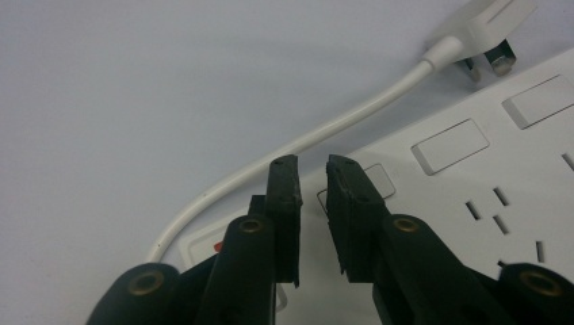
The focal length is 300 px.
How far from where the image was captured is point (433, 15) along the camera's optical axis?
166 mm

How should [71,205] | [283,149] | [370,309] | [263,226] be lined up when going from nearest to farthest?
[263,226]
[370,309]
[283,149]
[71,205]

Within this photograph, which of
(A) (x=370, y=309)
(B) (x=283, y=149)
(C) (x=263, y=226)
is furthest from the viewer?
(B) (x=283, y=149)

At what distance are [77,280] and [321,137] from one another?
0.464 ft

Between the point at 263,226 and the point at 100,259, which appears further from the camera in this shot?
the point at 100,259

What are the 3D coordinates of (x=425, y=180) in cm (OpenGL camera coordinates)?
(5.6, -0.8, -11.8)

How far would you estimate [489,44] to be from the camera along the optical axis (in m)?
0.12

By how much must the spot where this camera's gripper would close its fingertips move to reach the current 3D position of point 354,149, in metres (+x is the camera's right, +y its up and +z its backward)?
(0.026, 0.013, -0.039)

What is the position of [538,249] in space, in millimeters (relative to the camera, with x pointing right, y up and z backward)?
(93, -33, -108)

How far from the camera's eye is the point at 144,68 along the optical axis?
0.580 ft

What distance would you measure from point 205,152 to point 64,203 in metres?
0.08

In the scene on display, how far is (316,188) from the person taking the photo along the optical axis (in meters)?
0.12

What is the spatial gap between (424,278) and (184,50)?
0.17 m

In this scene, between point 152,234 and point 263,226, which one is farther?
point 152,234

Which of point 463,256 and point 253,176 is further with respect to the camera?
point 253,176

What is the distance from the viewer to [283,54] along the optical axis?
0.17 m

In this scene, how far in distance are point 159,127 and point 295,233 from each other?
0.12 metres

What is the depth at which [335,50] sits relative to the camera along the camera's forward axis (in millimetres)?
167

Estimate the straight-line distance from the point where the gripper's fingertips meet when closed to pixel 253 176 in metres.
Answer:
0.04

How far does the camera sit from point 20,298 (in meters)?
0.15

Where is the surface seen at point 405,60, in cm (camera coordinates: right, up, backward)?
(6.5, 5.6, -16.1)

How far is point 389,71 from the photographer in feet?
0.53

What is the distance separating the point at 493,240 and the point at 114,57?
0.22 m

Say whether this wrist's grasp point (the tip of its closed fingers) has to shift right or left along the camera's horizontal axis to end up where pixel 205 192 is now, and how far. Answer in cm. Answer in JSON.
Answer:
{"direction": "left", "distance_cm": 4.8}

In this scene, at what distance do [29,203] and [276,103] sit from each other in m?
0.15

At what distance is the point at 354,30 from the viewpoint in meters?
0.17

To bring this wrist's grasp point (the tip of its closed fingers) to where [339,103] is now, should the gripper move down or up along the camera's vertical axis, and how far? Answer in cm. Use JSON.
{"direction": "up", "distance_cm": 3.8}
